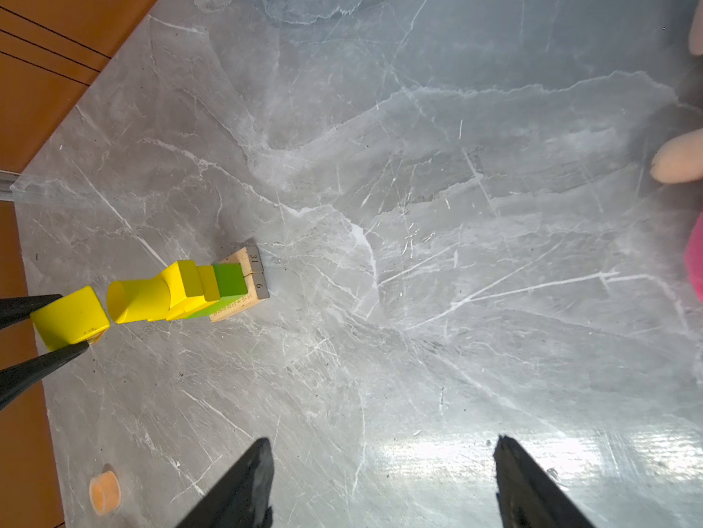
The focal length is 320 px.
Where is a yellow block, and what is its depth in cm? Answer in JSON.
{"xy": [72, 318], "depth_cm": 20.3}
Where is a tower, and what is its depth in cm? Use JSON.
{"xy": [188, 293], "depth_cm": 25.1}
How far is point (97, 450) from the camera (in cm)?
49.3
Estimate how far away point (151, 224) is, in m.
0.398
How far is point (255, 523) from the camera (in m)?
0.082
